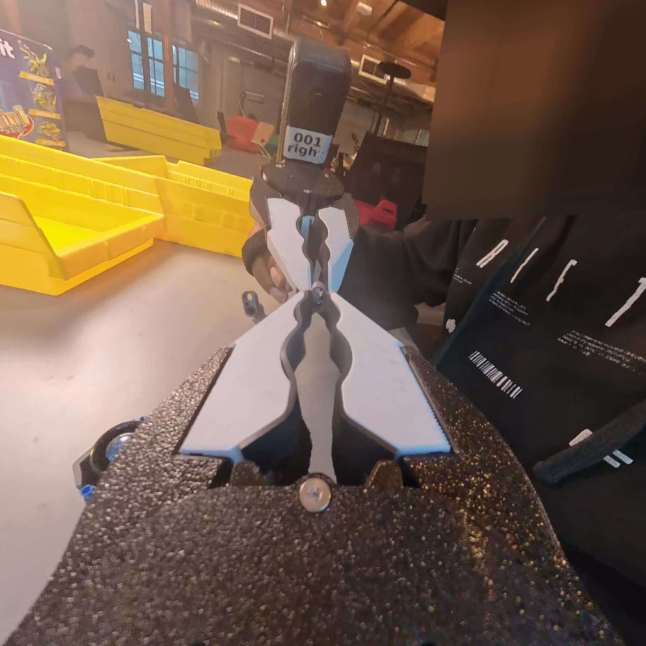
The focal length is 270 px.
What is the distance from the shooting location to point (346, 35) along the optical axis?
4.727 meters

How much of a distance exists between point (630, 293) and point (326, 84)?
245 millimetres

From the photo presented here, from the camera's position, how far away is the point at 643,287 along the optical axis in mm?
167

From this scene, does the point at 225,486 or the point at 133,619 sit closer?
the point at 133,619

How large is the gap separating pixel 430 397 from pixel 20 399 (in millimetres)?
271

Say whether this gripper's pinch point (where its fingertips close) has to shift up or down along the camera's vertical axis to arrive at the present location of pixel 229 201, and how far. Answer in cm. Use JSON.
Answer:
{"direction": "up", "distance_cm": 17.7}

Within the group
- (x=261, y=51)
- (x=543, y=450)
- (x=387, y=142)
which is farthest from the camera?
(x=261, y=51)

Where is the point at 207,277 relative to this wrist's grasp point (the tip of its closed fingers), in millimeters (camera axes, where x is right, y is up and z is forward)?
(-171, 53, 250)

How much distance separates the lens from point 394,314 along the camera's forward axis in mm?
412

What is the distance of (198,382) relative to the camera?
0.082 meters

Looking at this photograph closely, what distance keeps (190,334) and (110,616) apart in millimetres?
276

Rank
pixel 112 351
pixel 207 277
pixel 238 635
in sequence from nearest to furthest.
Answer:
1. pixel 238 635
2. pixel 112 351
3. pixel 207 277

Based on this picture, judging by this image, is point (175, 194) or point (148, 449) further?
point (175, 194)

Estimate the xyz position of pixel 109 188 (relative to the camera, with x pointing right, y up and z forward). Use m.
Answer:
(-0.317, 0.200, 0.402)

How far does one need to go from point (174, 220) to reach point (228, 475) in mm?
486

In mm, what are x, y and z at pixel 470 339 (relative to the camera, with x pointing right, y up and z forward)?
(142, -16, 260)

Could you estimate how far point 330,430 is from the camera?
234mm

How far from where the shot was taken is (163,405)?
2.97 inches

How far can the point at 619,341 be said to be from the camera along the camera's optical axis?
0.541ft

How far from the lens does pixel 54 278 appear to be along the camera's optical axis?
27.2cm

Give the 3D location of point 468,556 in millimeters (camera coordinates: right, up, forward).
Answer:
(24, -38, 44)

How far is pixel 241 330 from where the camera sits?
0.317m

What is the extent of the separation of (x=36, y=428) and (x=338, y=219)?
0.256 m

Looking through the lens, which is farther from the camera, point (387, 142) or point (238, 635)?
point (387, 142)

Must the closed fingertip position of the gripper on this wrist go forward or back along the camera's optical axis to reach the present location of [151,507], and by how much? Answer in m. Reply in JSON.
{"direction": "back", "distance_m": 0.099}

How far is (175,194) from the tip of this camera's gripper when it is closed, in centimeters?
39.4

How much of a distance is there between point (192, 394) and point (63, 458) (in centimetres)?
16.6
